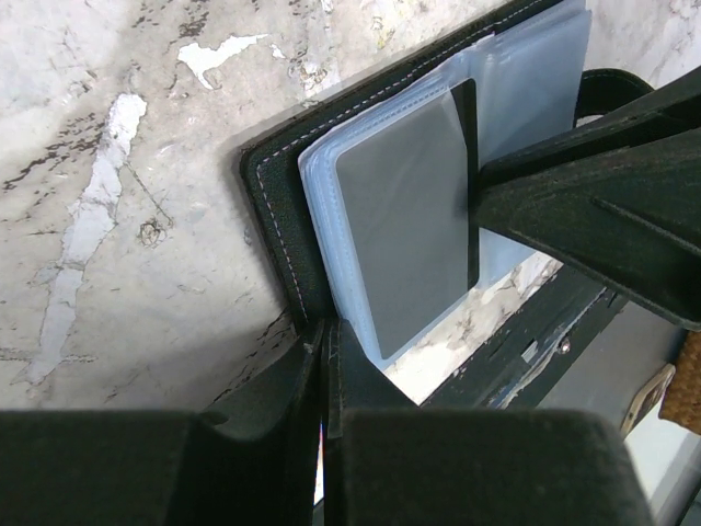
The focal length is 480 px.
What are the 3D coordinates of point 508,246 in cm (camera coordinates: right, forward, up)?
(6.5, 19.4, 0.7)

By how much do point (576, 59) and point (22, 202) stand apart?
0.177 meters

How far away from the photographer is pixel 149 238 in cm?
10.5

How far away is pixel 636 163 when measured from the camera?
0.130m

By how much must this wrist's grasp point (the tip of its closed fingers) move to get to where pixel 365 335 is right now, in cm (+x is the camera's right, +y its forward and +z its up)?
(1.2, 0.7, -0.3)

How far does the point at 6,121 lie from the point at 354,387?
76 mm

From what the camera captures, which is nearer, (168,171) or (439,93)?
(168,171)

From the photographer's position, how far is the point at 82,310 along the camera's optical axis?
0.101m

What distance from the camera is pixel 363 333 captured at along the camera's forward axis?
15.3 cm

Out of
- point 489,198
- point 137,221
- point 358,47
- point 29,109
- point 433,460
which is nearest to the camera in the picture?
point 433,460

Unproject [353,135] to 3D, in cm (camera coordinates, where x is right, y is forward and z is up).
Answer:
(0.1, 11.9, 3.2)

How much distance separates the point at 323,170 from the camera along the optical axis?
0.116 metres

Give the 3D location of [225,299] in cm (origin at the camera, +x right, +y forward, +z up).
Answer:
(-3.3, 12.6, -1.0)

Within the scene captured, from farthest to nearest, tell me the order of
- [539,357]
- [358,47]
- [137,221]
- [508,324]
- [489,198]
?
[539,357]
[508,324]
[489,198]
[358,47]
[137,221]

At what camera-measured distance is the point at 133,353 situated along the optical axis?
11.3 centimetres

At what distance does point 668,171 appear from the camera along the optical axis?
13.0 centimetres

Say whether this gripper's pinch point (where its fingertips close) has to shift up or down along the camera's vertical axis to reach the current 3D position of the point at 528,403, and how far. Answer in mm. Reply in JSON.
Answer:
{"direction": "down", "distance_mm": 80}

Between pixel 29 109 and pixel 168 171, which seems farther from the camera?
pixel 168 171

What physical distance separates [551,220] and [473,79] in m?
0.049

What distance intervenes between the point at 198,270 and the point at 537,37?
0.127 meters

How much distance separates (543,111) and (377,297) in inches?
3.64

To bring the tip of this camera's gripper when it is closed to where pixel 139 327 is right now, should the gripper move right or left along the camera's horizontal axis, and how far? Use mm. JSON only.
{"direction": "left", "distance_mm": 42}

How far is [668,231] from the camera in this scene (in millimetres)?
138

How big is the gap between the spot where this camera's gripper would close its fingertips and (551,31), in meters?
0.121

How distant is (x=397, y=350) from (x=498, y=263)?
0.192 feet

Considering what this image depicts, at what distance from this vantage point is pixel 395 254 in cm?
14.9

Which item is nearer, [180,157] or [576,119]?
[180,157]
